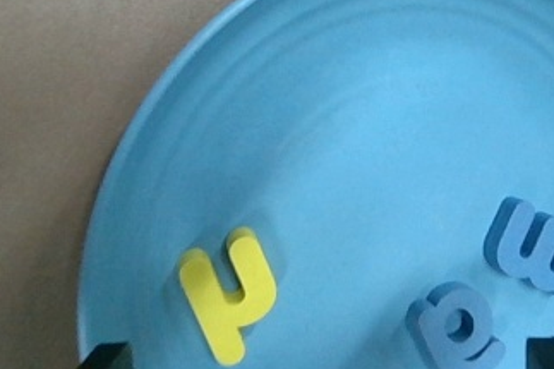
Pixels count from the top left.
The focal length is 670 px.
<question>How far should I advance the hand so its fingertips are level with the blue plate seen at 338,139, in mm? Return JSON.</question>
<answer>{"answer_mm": 39}</answer>
